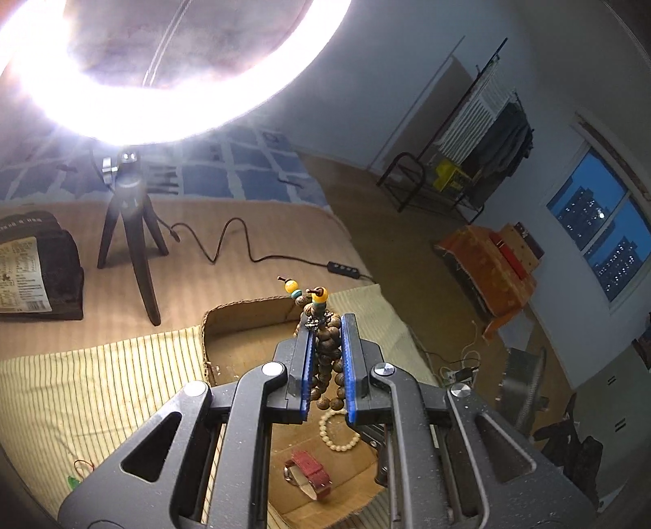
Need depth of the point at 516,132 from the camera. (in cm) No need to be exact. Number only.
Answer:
145
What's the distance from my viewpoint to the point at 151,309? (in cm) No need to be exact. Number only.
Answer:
25
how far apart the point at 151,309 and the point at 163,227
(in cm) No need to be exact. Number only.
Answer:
16
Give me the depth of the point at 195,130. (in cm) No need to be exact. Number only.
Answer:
17
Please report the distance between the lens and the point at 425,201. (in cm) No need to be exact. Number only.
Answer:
227
